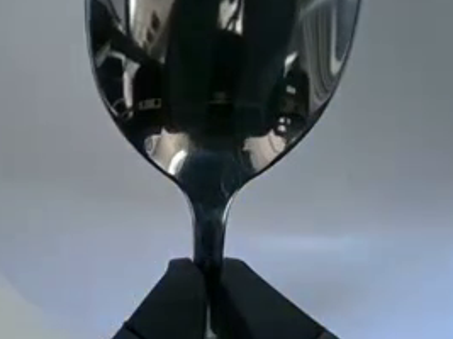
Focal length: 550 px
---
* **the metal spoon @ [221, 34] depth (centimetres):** 8.9
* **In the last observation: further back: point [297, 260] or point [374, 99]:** point [297, 260]
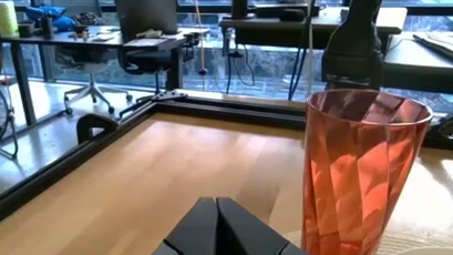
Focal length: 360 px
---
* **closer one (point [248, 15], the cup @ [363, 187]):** cup @ [363, 187]
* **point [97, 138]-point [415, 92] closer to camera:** point [97, 138]
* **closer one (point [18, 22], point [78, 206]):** point [78, 206]
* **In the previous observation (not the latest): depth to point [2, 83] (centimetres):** 16.7
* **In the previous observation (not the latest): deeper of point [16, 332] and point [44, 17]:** point [16, 332]
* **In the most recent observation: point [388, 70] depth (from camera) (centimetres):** 86.6
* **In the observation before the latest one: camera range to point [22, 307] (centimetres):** 21.8
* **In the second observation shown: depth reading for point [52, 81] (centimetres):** 380.9
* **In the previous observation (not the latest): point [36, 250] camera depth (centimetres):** 20.0
